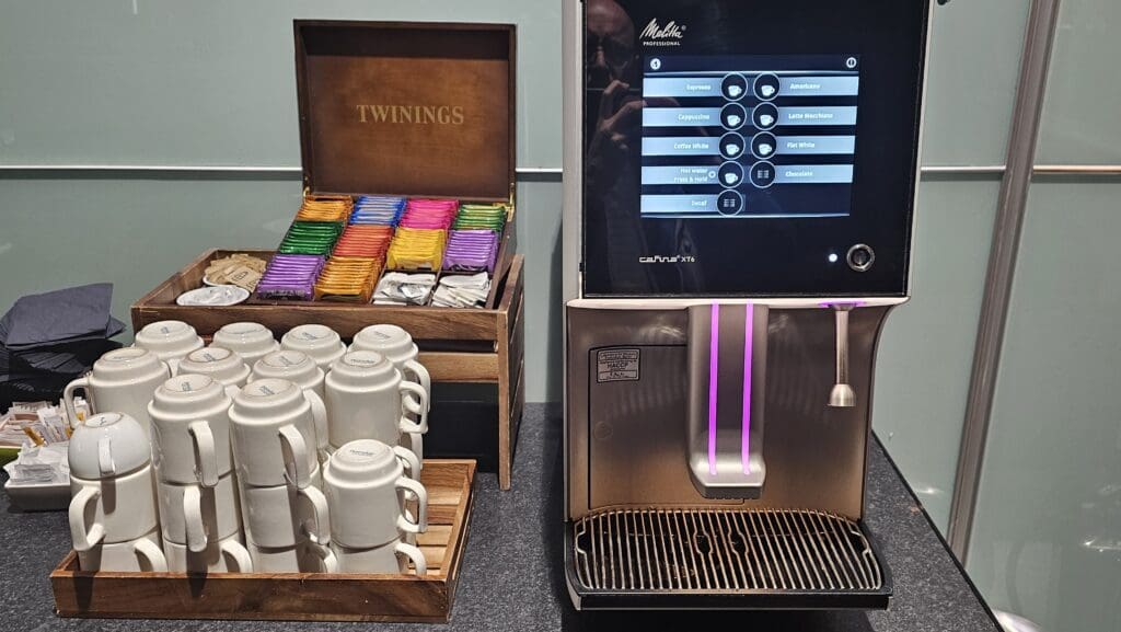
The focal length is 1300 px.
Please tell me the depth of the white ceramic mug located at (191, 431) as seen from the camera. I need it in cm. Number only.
106.8
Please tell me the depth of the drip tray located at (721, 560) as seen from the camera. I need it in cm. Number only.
111.2
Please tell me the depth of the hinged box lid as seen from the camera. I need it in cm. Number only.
153.8
